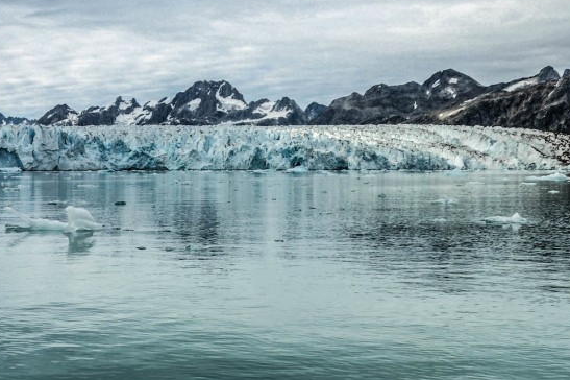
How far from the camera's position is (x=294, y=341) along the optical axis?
11523 mm

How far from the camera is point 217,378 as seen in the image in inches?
377

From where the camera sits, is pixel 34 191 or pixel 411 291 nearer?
pixel 411 291

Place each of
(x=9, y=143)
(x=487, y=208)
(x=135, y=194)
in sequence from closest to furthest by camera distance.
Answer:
(x=487, y=208) < (x=135, y=194) < (x=9, y=143)

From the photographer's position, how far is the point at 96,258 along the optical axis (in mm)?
19890

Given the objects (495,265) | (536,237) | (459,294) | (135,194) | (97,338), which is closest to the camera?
(97,338)

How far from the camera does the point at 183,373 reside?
978 centimetres

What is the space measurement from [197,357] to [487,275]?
9401 millimetres

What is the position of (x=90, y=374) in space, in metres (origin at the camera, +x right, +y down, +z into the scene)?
(-2.41, 2.27, 9.54)

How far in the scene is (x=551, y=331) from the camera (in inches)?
495

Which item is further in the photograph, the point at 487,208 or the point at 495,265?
the point at 487,208

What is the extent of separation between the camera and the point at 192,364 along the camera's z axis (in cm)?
1017

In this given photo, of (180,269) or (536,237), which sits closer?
(180,269)

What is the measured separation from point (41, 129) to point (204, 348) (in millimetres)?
70641

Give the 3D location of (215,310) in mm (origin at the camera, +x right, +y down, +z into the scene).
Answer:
(-1230, 2088, 13623)

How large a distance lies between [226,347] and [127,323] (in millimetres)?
2199

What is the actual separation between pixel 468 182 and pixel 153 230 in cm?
4651

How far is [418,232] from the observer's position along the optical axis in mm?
27256

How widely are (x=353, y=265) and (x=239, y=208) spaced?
19080mm

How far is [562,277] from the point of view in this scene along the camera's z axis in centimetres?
1800

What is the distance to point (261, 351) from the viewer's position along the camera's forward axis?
36.0ft

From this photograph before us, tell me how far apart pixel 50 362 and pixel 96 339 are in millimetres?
1343

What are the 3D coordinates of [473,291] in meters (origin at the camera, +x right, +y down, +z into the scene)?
(3.63, 1.95, 15.78)
